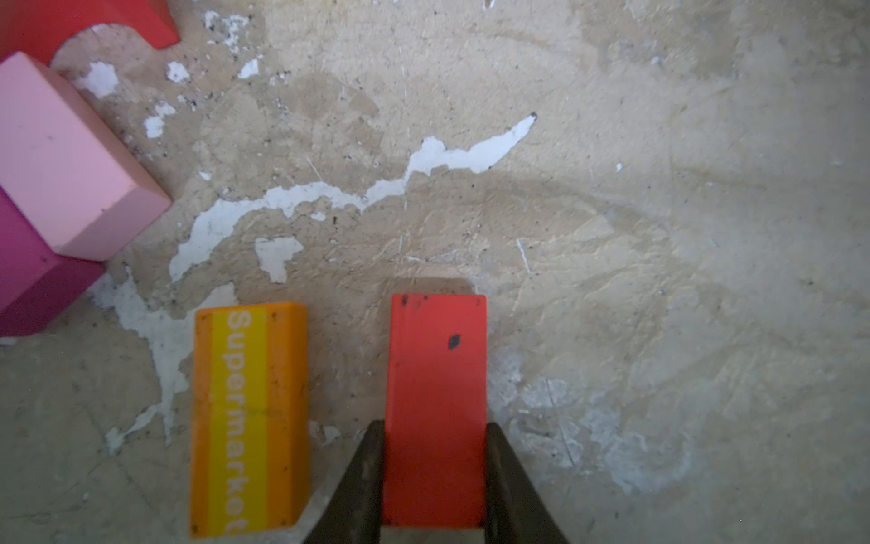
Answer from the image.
Which direction along each gripper axis, and how far, to get the fingertips on the orange block at [249, 420] (cm)? Round it.
Left by 5 cm, then up by 1 cm, then back by 0 cm
Distance of the pink block at [70, 160] from the gripper fingertips (cm)? Round it.
14 cm
What's the left/right, up/down, in/out move that gets the jaws onto the red brick at [435, 376] (cm)? Round it.
Right by 0 cm, then up by 2 cm, then forward by 0 cm
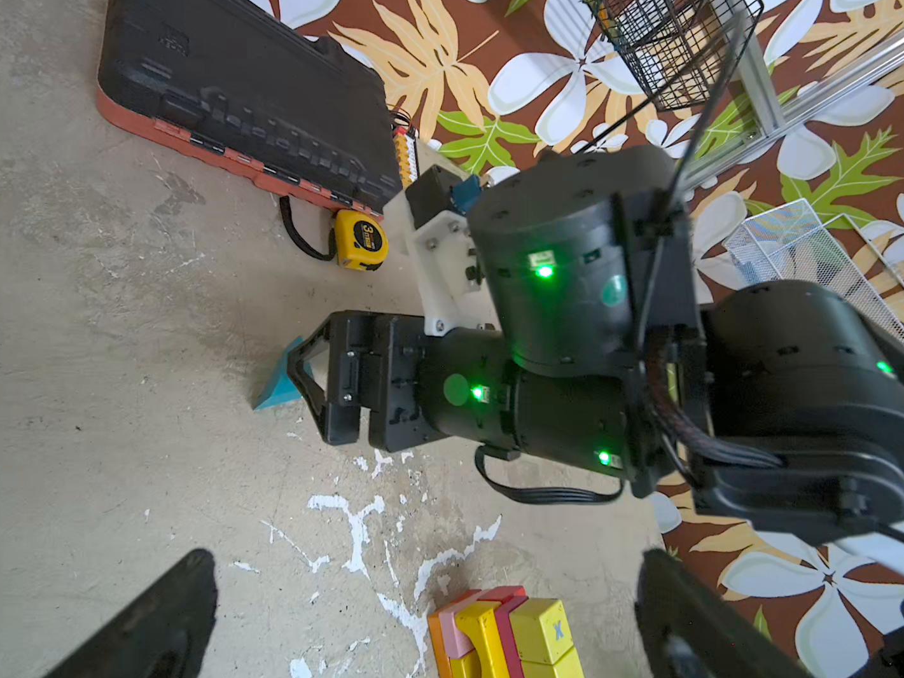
Which direction along each gripper axis, and how far, to get the fingertips on the tower at [507, 650] (cm)? Round it.
Right by 6 cm, then down by 25 cm, then forward by 12 cm
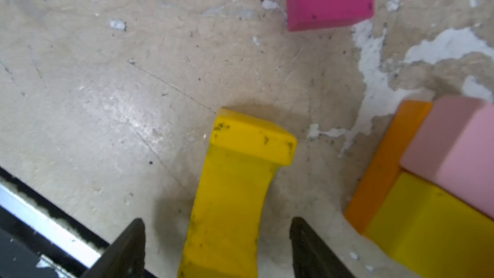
Which direction along each gripper axis, and how far, to get the fingertips on the yellow arch at [238, 199] (cm)? Round it.
Right by 1 cm, then up by 2 cm, then back by 0 cm
